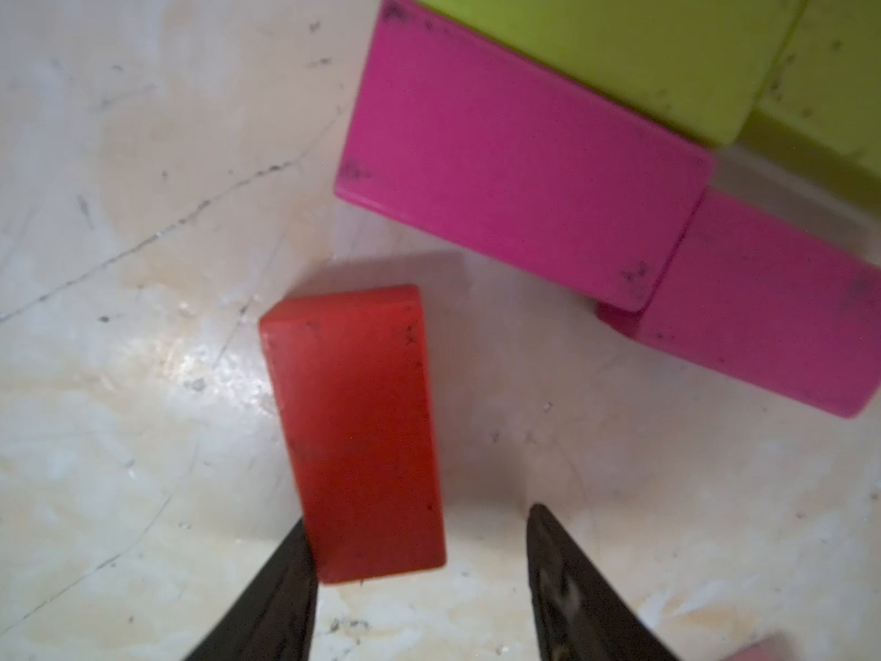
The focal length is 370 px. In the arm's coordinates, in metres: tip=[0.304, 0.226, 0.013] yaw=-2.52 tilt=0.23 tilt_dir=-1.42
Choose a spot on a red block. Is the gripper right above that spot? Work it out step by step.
Red block: at (357, 429)
Going straight down, the gripper lands at: (419, 537)
Gap right in the image ≈ -0.014 m
Gap up in the image ≈ 0.036 m
Image right, in the arm's axes = (cos(yaw), sin(yaw)) = (cos(-2.52), sin(-2.52)) = (-0.813, -0.582)
Image up, in the arm's axes = (-sin(yaw), cos(yaw)) = (0.582, -0.813)
Move = gap right × image right + gap up × image up = -0.014 × (-0.813, -0.582) + 0.036 × (0.582, -0.813) = (0.032, -0.021) m
New position = tip + move = (0.304, 0.226) + (0.032, -0.021) = (0.336, 0.205) m
Length of the move = √(0.032² + (-0.021)²) = 0.038 m
Lined up (within 0.02 m)? 0.038 ≥ 0.02, so no
